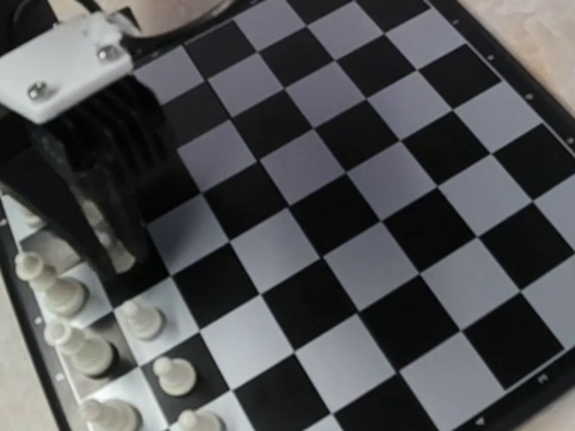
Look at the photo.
Relative to the camera, the point at (x=530, y=382) sits at a depth of 28 cm.
The point at (x=319, y=285) is at a depth of 32 cm.
The vector from the point at (x=568, y=107) to the point at (x=550, y=176) has a length of 6 cm.
Measured from the camera, the point at (x=568, y=107) is 36 cm away.
The photo places the point at (x=158, y=228) at a depth of 35 cm.
In camera coordinates, the point at (x=76, y=97) has a depth of 21 cm.
The point at (x=550, y=176) has a depth from the camera of 32 cm.
Seen from the camera, the point at (x=413, y=141) lies at a depth of 34 cm.
